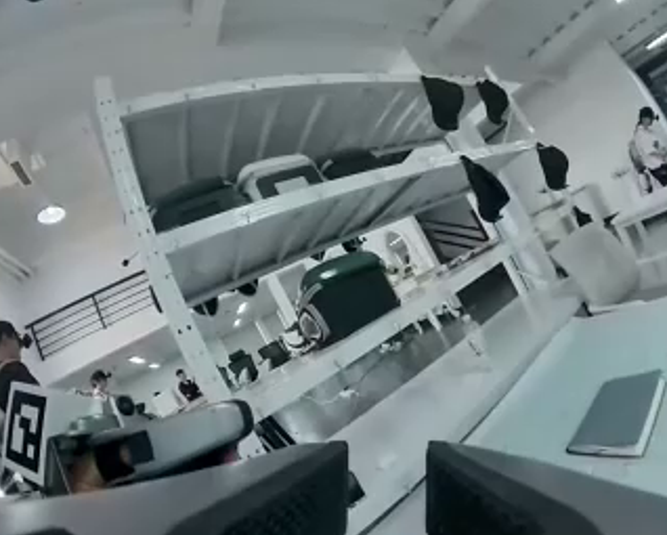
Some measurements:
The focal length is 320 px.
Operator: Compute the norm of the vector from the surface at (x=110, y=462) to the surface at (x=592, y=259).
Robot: Around 177.3 centimetres
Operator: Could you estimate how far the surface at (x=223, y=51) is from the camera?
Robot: Around 170.9 centimetres
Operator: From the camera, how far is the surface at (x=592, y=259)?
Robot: Around 123.9 centimetres
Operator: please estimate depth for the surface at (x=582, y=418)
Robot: Around 49.8 centimetres
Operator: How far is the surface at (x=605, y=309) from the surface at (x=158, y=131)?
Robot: Around 179.6 centimetres
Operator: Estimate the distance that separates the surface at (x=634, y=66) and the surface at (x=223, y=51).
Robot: Around 620.4 centimetres
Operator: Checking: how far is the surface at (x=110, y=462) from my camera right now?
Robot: Around 16.9 centimetres
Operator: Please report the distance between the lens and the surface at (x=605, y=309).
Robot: Around 104.1 centimetres
